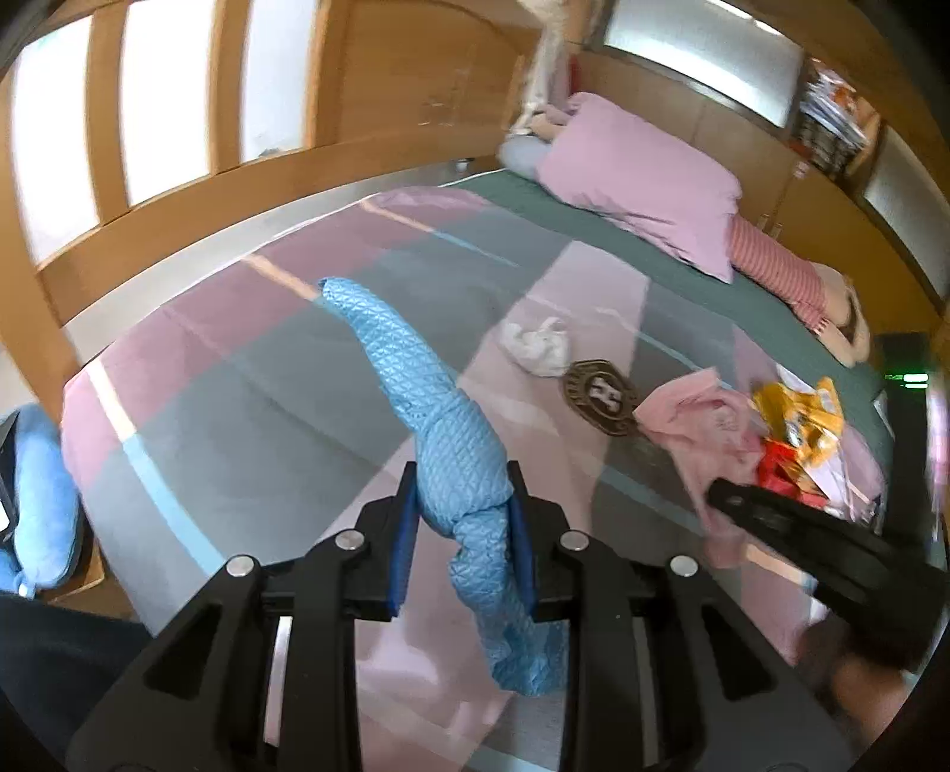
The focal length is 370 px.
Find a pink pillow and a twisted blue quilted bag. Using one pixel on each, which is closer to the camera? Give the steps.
Pink pillow: at (642, 173), depth ≈ 63.0 cm
Twisted blue quilted bag: at (416, 380), depth ≈ 12.4 cm
Comparison: 12.4 < 63.0
Answer: twisted blue quilted bag
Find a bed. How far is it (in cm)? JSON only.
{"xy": [238, 428], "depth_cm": 20.6}
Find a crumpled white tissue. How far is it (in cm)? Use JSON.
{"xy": [535, 342], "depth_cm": 27.7}
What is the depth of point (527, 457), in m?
0.235
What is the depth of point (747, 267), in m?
0.697
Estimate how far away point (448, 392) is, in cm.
12.1
